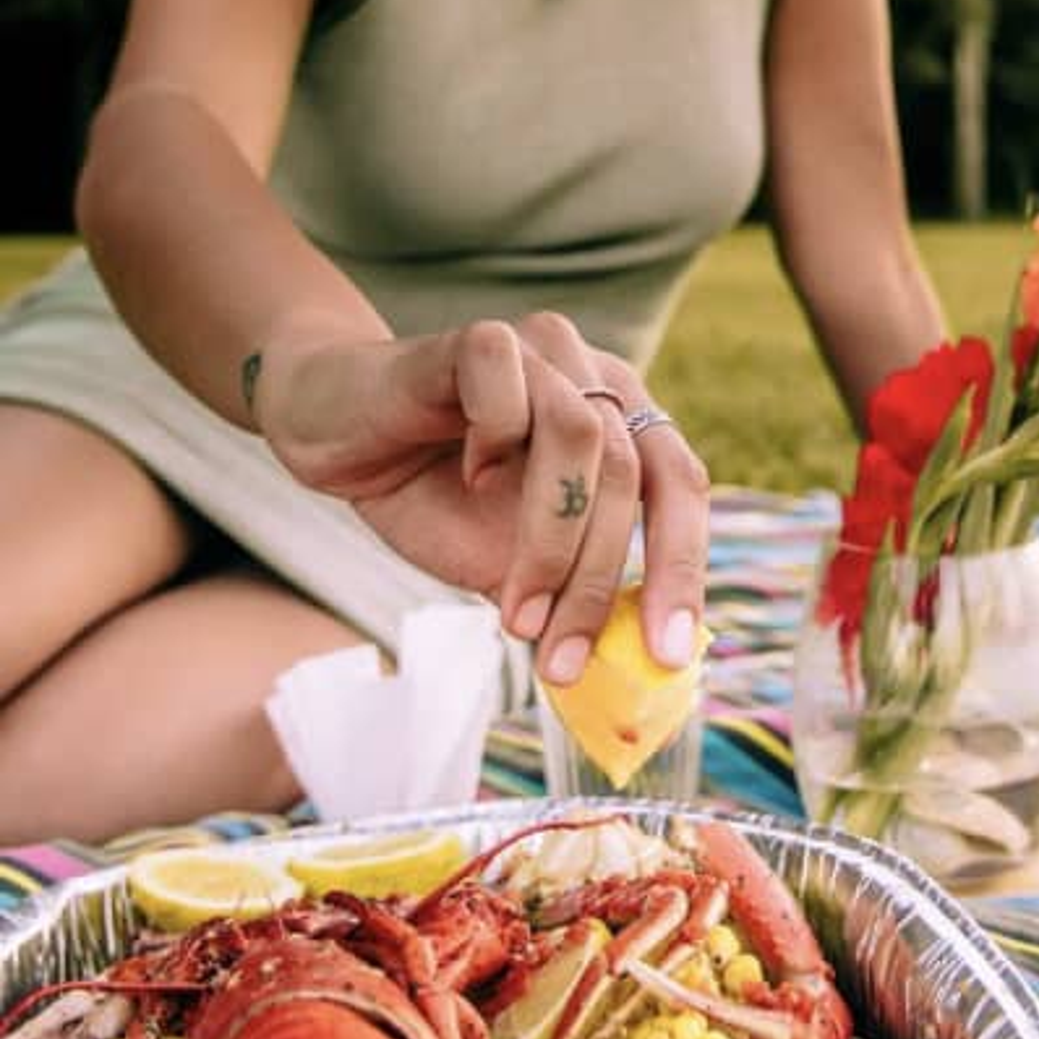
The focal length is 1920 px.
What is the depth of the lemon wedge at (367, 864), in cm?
96.5
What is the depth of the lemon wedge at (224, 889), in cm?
95.0
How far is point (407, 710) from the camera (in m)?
1.238
